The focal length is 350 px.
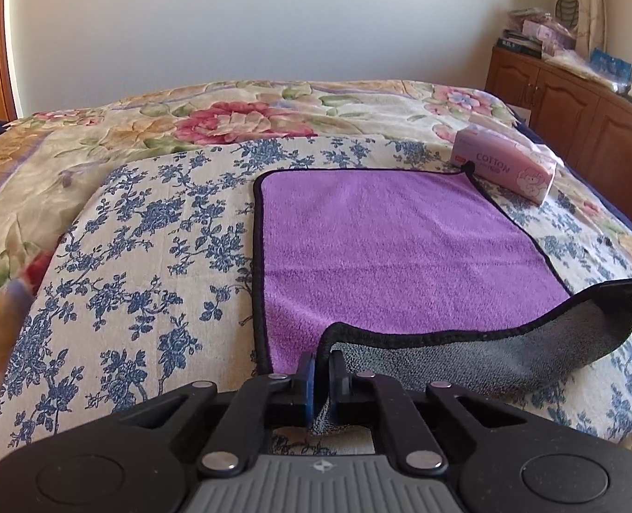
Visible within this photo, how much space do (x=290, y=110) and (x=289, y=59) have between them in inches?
38.37

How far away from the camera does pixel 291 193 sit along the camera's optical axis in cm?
36.8

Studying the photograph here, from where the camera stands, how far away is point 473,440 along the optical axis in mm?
61

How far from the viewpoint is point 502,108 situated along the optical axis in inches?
34.44

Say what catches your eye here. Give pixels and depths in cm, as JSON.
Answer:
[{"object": "towel", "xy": [390, 246], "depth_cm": 30.2}, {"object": "soft printed cotton cloth", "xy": [145, 255], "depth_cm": 28.2}]

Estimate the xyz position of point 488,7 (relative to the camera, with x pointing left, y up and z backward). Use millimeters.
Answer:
(-906, 1368, -1320)

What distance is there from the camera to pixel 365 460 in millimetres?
58

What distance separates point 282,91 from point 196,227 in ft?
1.93

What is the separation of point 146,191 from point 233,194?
0.371 feet

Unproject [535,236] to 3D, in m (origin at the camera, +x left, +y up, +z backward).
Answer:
(-0.263, 0.029, -0.354)

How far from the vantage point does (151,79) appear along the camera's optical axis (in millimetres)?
1357

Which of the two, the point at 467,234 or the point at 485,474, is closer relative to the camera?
the point at 485,474

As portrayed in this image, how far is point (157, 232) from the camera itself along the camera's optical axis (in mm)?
310

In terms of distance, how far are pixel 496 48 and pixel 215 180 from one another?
1863 mm

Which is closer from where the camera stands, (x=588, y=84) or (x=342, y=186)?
(x=342, y=186)

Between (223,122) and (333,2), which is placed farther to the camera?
(333,2)

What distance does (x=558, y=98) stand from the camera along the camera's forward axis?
3.725 feet

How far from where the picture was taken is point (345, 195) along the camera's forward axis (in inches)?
14.60
